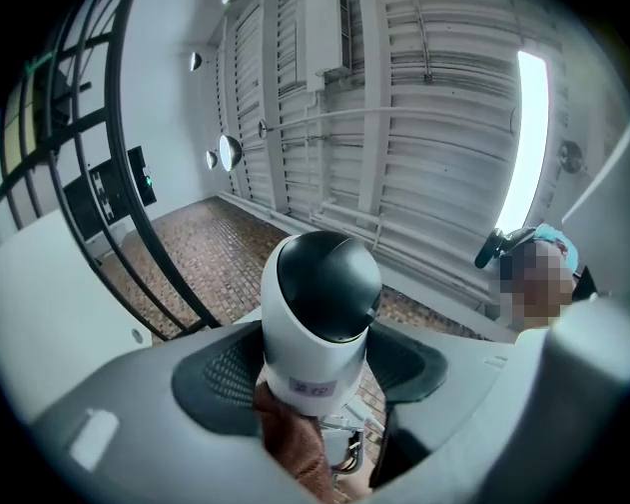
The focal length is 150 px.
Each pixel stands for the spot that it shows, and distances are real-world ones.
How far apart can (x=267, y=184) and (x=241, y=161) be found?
126.2 cm

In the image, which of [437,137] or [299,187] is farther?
[299,187]

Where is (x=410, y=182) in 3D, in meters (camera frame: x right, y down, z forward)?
(1.012, -0.730, 1.351)

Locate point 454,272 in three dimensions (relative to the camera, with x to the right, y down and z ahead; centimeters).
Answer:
(127.5, 19.5, 108.5)

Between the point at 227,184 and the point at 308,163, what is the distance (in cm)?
452.1

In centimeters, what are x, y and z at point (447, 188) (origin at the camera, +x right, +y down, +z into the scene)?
(128.6, -60.9, 111.4)

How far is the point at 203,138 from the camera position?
347.7 cm

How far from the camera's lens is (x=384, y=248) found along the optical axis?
1490mm

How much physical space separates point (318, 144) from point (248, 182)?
3.095m

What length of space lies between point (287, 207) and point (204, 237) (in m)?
1.690

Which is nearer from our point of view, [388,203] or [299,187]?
[388,203]

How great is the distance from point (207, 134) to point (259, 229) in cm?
425.4

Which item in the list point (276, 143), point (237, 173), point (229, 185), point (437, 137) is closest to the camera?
point (437, 137)

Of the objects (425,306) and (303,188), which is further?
(303,188)

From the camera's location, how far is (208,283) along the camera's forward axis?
1.513 m

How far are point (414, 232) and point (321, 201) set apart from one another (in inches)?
47.13

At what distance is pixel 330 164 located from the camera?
1870 millimetres

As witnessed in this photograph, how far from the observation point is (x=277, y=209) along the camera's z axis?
9.444ft

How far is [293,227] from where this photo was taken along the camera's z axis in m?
2.407

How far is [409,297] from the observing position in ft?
4.258

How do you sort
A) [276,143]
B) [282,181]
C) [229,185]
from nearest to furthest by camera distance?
[276,143] < [282,181] < [229,185]

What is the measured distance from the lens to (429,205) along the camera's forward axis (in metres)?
1.319

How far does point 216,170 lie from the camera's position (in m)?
4.257
